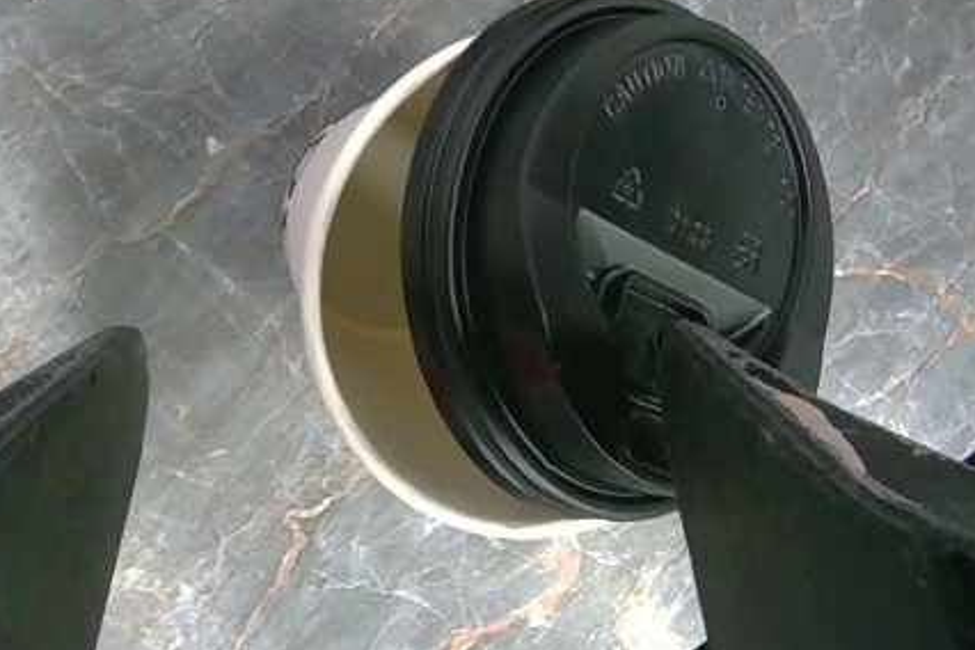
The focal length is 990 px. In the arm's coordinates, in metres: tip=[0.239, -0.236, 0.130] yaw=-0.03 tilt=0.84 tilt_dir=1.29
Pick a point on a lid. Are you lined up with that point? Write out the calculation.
Lid: at (614, 204)
Going straight down, the gripper lands at: (396, 347)
Gap right in the picture ≈ 0.033 m
Gap up in the picture ≈ 0.021 m
Picture right, in the arm's axes = (cos(yaw), sin(yaw)) = (cos(-0.03), sin(-0.03)) = (1.000, -0.030)
Picture up, in the arm's axes = (-sin(yaw), cos(yaw)) = (0.030, 1.000)
Move = gap right × picture right + gap up × picture up = 0.033 × (1.000, -0.030) + 0.021 × (0.030, 1.000) = (0.034, 0.020) m
Target = tip + move = (0.239, -0.236) + (0.034, 0.020) = (0.273, -0.216) m
Length of the move = √(0.034² + 0.020²) = 0.039 m
Lined up (within 0.02 m)? 0.039 ≥ 0.02, so no
